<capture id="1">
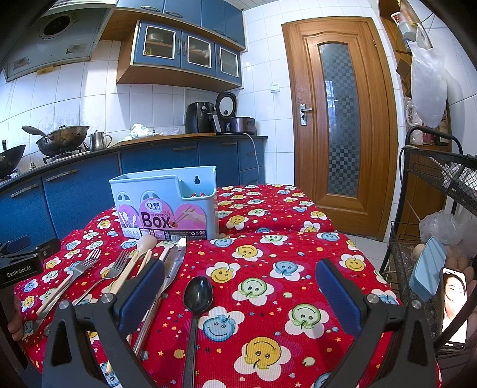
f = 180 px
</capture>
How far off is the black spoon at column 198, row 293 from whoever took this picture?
approximately 6.0 inches

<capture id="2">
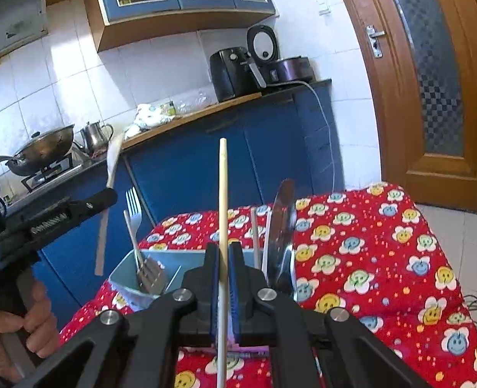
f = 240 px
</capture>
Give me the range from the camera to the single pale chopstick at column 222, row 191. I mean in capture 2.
approximately 5.6 inches

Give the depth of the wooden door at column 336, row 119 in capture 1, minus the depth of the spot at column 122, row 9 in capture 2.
17.4 inches

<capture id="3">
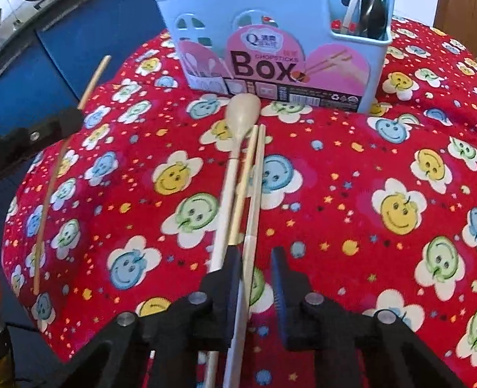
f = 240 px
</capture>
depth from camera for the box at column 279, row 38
approximately 5.6 inches

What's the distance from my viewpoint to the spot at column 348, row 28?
approximately 5.6 inches

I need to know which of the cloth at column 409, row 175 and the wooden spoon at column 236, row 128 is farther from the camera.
the wooden spoon

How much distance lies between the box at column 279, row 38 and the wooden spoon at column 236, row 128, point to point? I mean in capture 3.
approximately 3.0 inches

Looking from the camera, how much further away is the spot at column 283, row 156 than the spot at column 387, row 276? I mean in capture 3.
approximately 2.1 inches

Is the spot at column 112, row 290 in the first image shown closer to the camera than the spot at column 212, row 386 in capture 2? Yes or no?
yes

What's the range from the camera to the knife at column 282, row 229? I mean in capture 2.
approximately 7.6 inches

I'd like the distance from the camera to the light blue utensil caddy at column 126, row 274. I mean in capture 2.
approximately 9.5 inches

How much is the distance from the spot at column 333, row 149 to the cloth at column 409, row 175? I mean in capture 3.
approximately 2.3 inches

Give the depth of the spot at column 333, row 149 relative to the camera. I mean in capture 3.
approximately 6.0 inches

